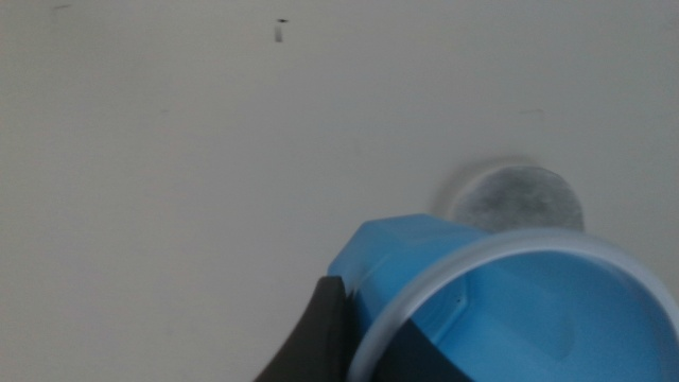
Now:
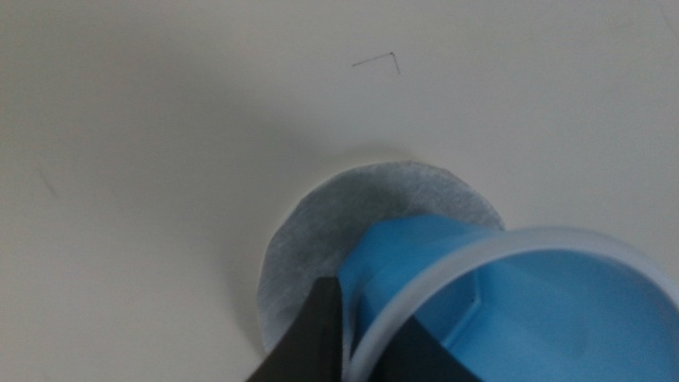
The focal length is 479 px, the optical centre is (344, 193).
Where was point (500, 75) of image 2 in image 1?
[593, 129]
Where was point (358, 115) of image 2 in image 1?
[517, 138]
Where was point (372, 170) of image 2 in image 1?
[525, 167]
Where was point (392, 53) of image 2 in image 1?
[539, 108]
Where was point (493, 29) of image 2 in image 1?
[593, 104]
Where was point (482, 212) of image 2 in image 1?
[577, 200]
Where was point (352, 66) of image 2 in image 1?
[518, 112]
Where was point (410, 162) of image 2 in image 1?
[542, 167]
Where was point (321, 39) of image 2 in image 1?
[505, 96]
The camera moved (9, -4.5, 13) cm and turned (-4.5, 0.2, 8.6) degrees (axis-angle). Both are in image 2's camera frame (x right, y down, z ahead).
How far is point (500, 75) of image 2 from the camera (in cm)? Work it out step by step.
Match in image 1: (593, 129)
Lens distortion: small
Without the rotation = (593, 129) rotated by (4.5, -0.2, -8.6) degrees = (580, 53)
Shift in x = 580 - 500 = 80 px
Pixels from centre = 580 - 344 = 236 px
Depth = (focal length * move right - pixels from centre * move ahead) / shift = (479 * 9 - 236 * 13) / 80 = (4311 - 3068) / 80 = 1243 / 80 = 15.5 cm
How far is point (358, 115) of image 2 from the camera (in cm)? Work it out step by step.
Match in image 1: (517, 138)
Lens distortion: small
Without the rotation = (517, 138) rotated by (4.5, -0.2, -8.6) degrees = (504, 74)
Shift in x = 504 - 358 = 146 px
Pixels from centre = 504 - 344 = 160 px
Depth = (focal length * move right - pixels from centre * move ahead) / shift = (479 * 9 - 160 * 13) / 146 = (4311 - 2080) / 146 = 2231 / 146 = 15.3 cm
